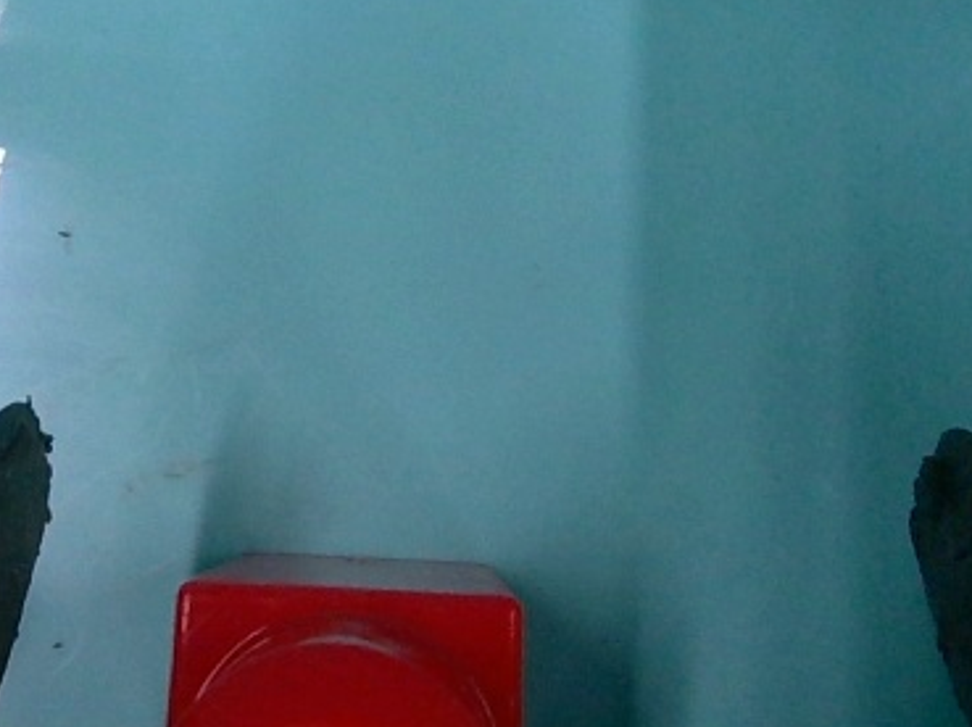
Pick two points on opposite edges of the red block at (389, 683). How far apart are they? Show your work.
Physical size ≈ 3.1 cm
Edges: (169, 683), (522, 683)
Apparent size = 522 - 169 = 353 px
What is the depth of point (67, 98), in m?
0.145
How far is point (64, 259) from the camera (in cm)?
13.9
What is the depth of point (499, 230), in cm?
13.8
